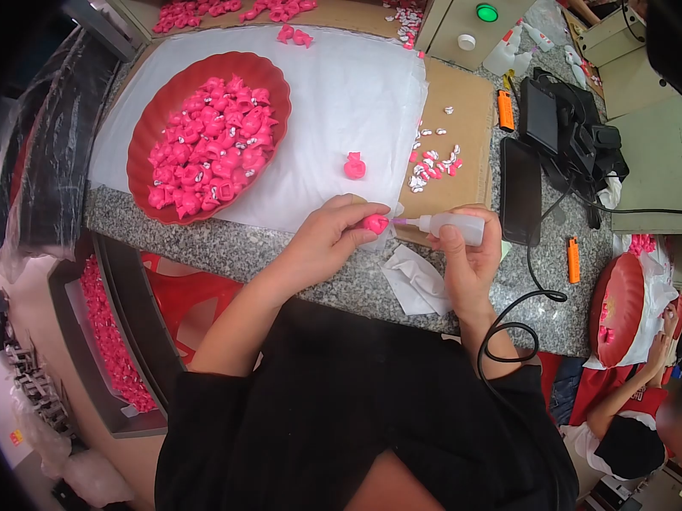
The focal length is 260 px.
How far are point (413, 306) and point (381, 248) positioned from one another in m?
0.09

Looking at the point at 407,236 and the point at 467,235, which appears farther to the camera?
the point at 407,236

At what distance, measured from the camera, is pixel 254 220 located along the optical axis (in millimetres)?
319

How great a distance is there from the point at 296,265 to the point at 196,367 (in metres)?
0.19

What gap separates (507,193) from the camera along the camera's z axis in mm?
310

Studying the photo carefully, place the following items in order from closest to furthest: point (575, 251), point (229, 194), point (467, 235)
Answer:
point (467, 235) < point (229, 194) < point (575, 251)

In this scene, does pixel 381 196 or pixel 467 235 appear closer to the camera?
pixel 467 235

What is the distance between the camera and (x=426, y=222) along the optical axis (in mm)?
244

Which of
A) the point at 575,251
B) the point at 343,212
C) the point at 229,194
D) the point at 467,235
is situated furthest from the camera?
the point at 575,251

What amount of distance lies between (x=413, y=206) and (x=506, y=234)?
0.476 ft

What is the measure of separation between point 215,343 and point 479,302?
0.972ft

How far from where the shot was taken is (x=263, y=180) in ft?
1.02

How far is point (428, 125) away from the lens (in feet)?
1.01

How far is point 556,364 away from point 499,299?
69.4 cm

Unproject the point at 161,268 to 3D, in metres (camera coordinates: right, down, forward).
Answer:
(-0.881, 0.043, 1.057)

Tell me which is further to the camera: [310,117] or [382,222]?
[310,117]

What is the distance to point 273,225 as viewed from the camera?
12.59 inches

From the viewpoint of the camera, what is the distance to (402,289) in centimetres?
32.2

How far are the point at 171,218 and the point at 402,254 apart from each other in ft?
0.96

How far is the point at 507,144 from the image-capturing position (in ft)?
1.02

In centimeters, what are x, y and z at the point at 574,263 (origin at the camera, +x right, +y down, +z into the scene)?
(39.4, 0.4, 31.2)

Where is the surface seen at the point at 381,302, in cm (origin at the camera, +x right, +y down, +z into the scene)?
(5.1, 5.9, 32.5)

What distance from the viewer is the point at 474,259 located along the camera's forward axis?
229 mm
